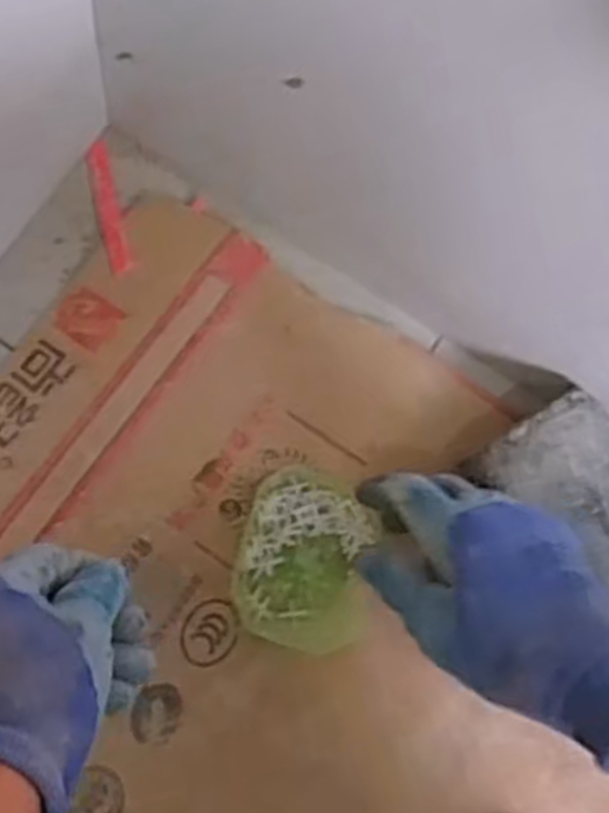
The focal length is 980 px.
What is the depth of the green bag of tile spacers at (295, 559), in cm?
54.6
